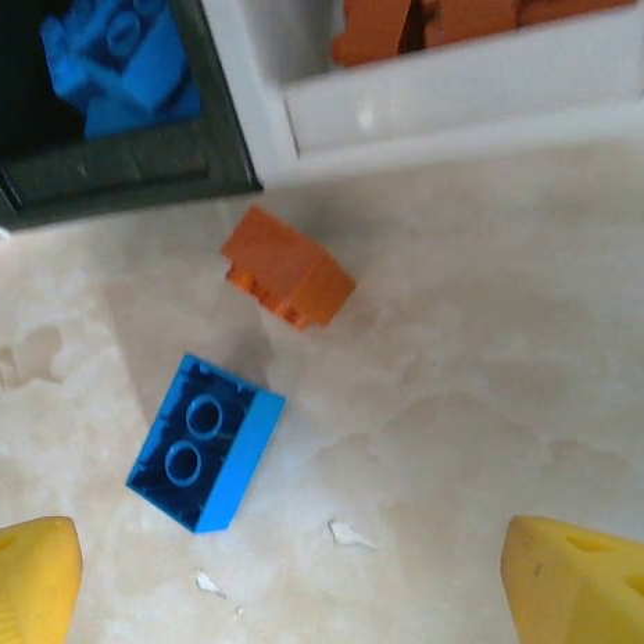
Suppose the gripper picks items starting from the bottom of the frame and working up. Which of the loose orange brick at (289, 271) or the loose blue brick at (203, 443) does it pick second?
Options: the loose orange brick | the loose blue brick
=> the loose orange brick
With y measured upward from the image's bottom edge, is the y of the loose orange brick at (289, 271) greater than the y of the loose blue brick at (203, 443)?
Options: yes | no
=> yes
